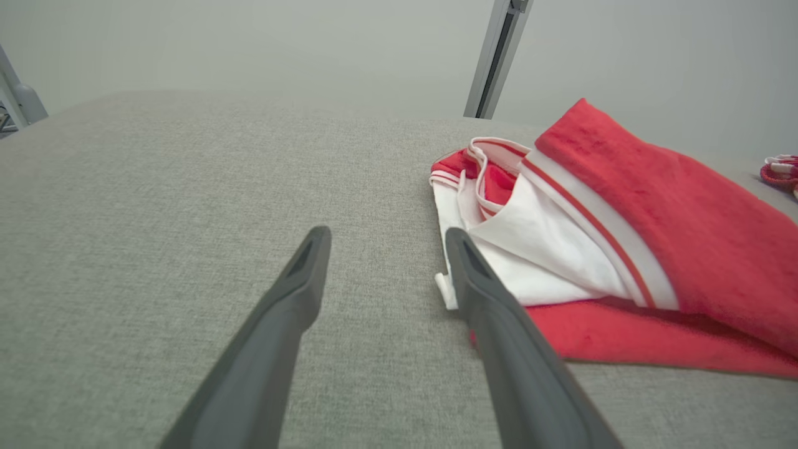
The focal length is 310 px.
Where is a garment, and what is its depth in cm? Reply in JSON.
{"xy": [641, 253], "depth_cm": 15.1}
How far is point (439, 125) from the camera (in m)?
0.346
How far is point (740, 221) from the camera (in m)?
0.151
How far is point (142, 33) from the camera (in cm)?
57.5
